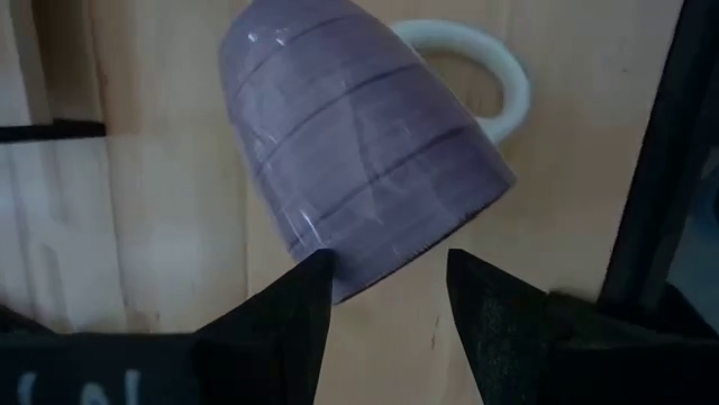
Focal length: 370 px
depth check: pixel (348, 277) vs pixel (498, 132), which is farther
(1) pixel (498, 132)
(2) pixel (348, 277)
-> 1
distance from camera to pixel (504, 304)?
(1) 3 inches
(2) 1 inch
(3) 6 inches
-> 1
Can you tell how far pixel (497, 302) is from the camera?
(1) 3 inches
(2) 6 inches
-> 1
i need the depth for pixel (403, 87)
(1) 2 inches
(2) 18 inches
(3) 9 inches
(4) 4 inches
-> 4
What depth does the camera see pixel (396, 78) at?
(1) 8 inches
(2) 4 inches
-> 2
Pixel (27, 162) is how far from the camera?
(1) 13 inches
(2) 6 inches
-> 1
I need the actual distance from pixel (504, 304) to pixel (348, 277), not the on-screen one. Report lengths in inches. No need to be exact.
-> 2 inches.
